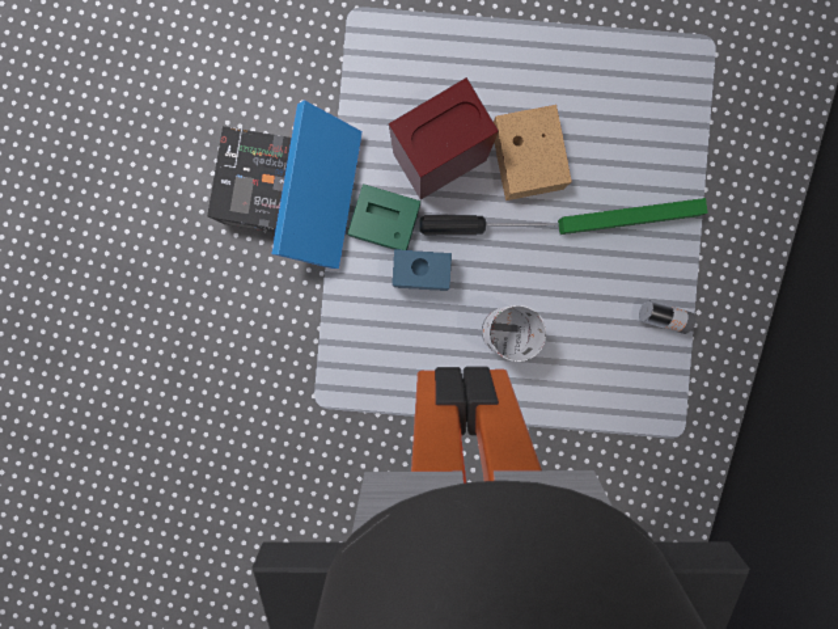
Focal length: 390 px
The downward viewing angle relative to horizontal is 90°.
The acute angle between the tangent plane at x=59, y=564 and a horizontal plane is 0°.
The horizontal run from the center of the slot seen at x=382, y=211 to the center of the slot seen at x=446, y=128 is 9.5 centimeters.
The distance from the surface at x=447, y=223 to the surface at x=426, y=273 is 6.1 centimeters.
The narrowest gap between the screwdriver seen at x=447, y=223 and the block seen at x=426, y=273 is 2.3 centimeters.
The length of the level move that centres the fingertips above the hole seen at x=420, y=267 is 7.9 centimeters.
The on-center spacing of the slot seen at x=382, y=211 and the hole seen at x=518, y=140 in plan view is 17.0 centimeters.
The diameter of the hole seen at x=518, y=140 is 1.2 centimeters.
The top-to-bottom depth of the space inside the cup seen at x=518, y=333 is 5.3 centimeters.
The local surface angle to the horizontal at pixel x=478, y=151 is 90°.
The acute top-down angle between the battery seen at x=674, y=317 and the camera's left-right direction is 16°.
